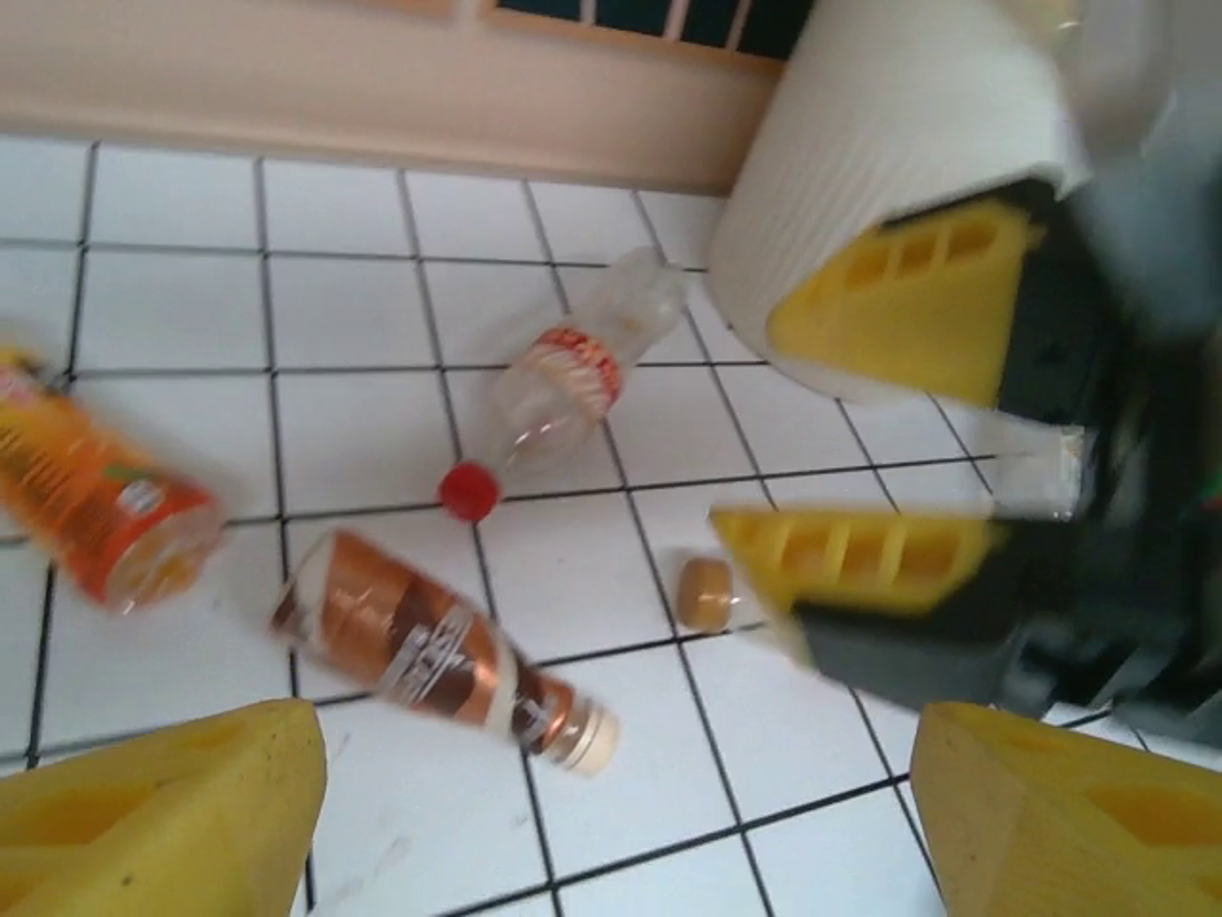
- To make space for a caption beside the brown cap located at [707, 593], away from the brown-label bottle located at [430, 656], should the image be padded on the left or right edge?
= right
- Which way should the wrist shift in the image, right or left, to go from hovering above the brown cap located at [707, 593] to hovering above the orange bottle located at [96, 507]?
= left
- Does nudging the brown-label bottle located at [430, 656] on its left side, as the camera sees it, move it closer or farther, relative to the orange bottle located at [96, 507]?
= farther
